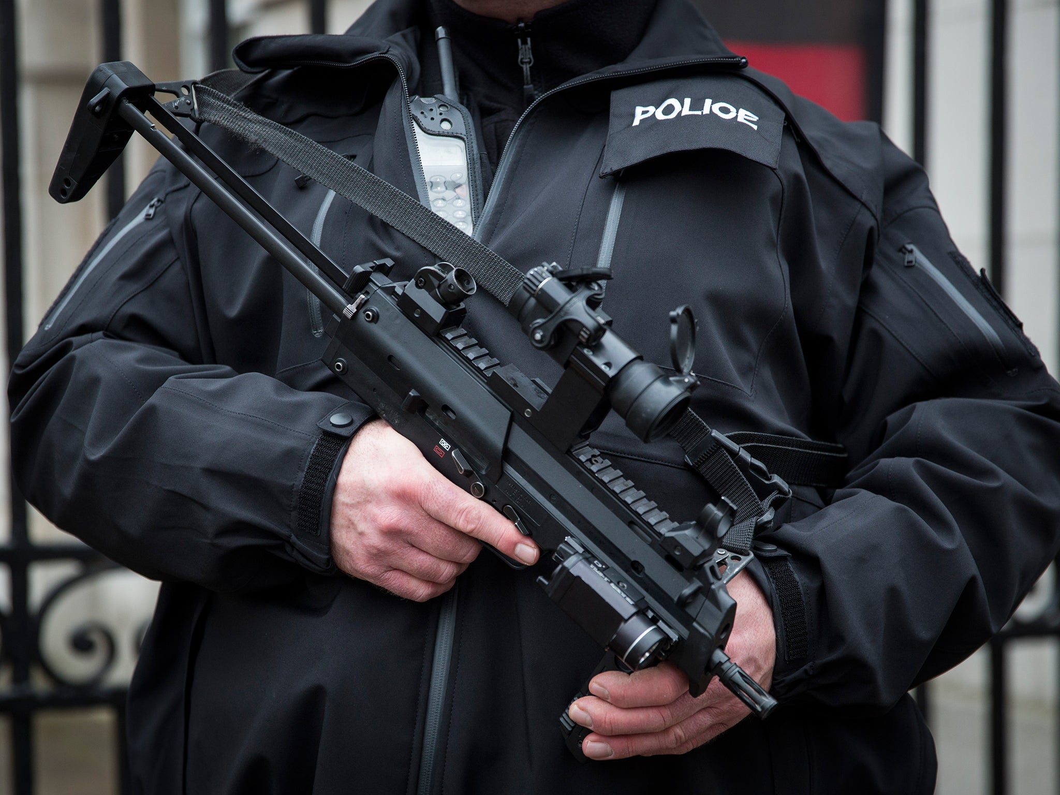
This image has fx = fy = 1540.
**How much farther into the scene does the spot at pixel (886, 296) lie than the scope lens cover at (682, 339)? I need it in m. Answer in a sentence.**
The depth offset of the spot at pixel (886, 296) relative to the scope lens cover at (682, 339) is 0.229 m.

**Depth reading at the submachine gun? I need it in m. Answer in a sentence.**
The camera sees the submachine gun at a depth of 1.054 m.

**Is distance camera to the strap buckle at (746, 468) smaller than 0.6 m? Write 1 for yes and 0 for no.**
0

